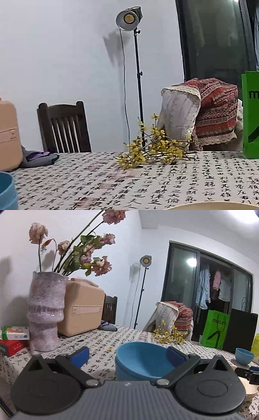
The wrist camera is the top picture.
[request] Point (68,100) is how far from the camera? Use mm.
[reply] about 1445 millimeters
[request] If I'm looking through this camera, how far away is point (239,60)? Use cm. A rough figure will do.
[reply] about 211 centimeters
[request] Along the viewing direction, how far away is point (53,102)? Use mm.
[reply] about 1292 millimeters
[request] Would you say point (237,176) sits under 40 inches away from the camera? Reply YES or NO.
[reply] YES
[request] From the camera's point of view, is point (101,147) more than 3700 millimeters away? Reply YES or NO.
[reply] NO
